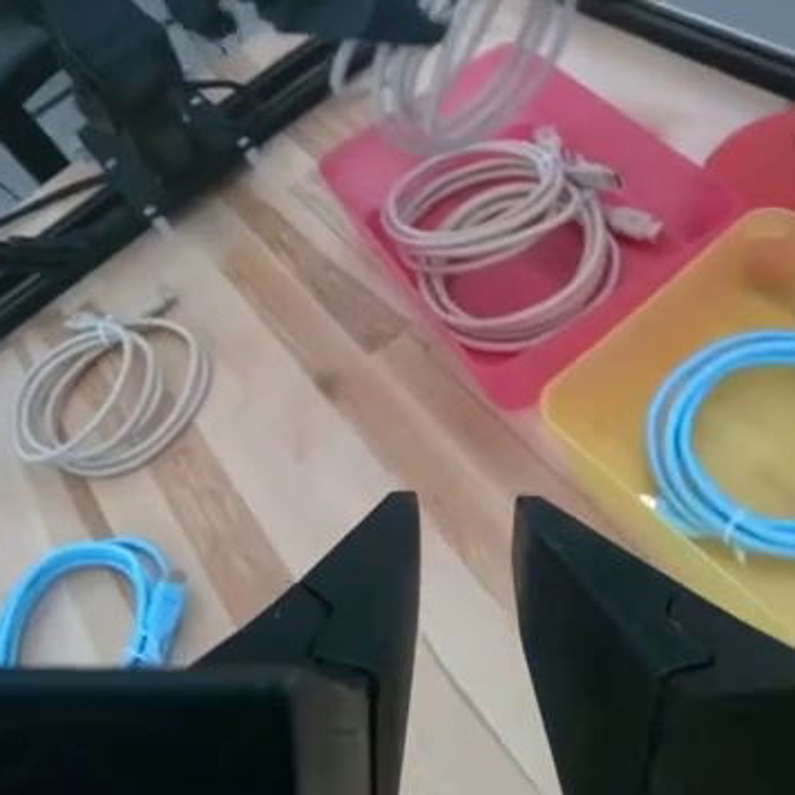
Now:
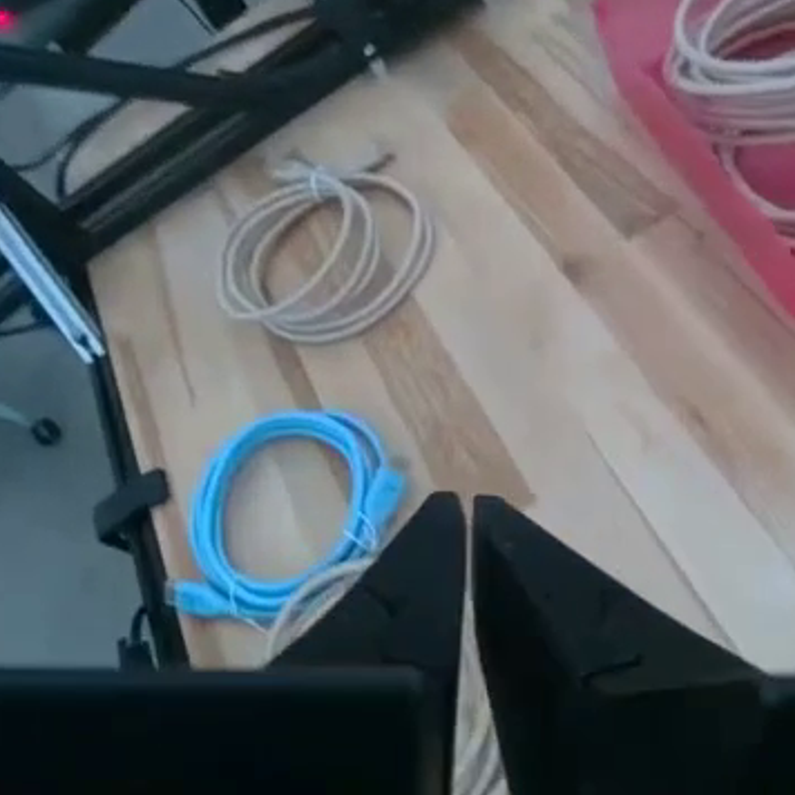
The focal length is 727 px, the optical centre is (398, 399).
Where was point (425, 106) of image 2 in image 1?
[202, 254]
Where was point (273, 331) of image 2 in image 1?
[66, 469]
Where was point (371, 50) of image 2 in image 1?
[151, 210]
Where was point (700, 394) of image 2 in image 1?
[431, 480]
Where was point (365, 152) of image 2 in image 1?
[148, 299]
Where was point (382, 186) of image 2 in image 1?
[164, 328]
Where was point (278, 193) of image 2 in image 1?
[69, 342]
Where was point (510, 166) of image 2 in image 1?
[274, 301]
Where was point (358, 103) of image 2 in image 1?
[145, 256]
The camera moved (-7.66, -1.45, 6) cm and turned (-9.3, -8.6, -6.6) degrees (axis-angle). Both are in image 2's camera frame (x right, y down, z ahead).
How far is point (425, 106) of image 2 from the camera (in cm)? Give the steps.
Match in image 1: (202, 254)
Lens distortion: small
With the camera's turn undone = (202, 254) rotated by (9.3, 8.6, 6.6) degrees = (334, 116)
Parallax in x = 334 - 425 = -91 px
Pixels from centre = 334 - 398 = -64 px
Depth = (focal length · move right - pixels from centre · move ahead) / parallax = (727 · (-7.66) - (-64) · 6) / (-91) = (-5568.82 - (-384)) / (-91) = -5184.82 / (-91) = 57.0 cm
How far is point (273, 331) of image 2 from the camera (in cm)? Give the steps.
Match in image 1: (66, 469)
Lens distortion: small
With the camera's turn undone = (66, 469) rotated by (9.3, 8.6, 6.6) degrees = (191, 320)
Parallax in x = 191 - 273 = -82 px
Pixels from centre = 191 - 398 = -207 px
Depth = (focal length · move right - pixels from centre · move ahead) / parallax = (727 · (-7.66) - (-207) · 6) / (-82) = (-5568.82 - (-1242)) / (-82) = -4326.82 / (-82) = 52.8 cm
